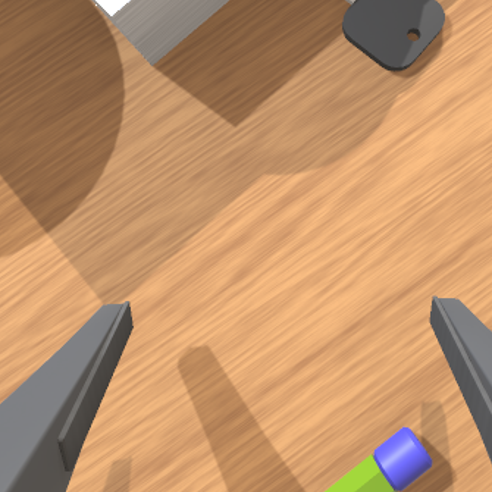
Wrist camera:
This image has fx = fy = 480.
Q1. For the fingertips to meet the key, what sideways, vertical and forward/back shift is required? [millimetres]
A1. right 31mm, up 67mm and forward 51mm

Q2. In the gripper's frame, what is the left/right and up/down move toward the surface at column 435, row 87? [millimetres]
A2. right 46mm and up 48mm

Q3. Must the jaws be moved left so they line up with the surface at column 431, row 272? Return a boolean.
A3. false

